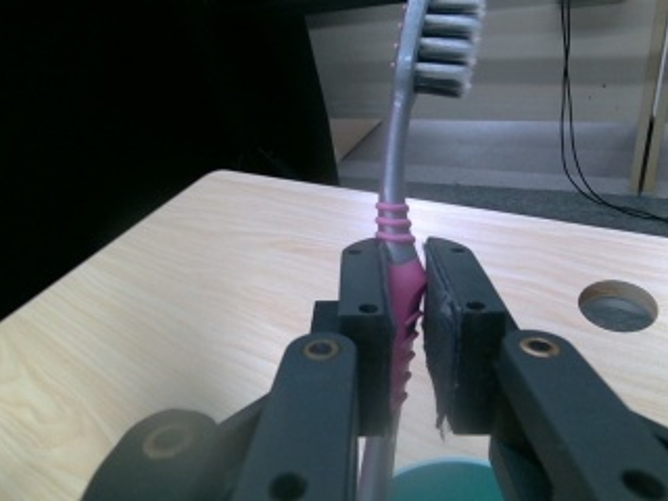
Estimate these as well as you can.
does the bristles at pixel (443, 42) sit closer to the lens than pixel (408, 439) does yes
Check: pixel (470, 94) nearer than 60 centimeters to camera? no
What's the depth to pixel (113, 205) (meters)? 1.117
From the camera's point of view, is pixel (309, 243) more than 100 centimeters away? no
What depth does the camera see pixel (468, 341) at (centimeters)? 7.5
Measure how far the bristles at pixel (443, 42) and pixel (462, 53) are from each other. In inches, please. 0.2
